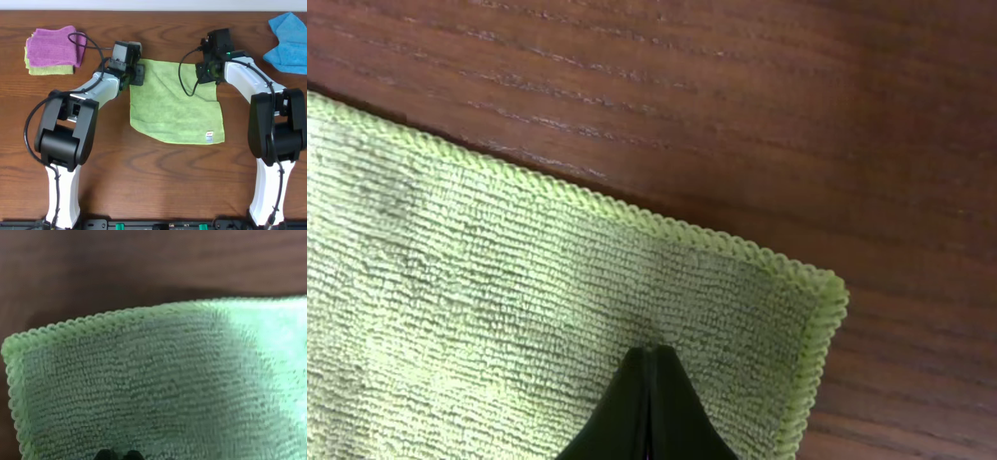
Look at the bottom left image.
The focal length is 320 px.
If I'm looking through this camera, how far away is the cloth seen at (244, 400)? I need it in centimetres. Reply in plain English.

The cloth seen at (244, 400) lies at roughly 11.2 centimetres from the camera.

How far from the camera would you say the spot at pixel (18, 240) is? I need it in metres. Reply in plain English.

Looking through the camera, the spot at pixel (18, 240) is about 0.105 metres away.

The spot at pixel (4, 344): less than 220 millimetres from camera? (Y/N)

Y

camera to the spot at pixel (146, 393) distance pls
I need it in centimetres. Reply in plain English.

From the lens, the spot at pixel (146, 393) is about 10.5 centimetres away.

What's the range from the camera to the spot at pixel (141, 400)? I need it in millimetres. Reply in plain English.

The spot at pixel (141, 400) has a depth from the camera of 104 millimetres.

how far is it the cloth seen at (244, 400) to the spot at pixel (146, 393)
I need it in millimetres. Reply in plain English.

Going straight from the cloth seen at (244, 400) to the spot at pixel (146, 393) covers 33 millimetres.

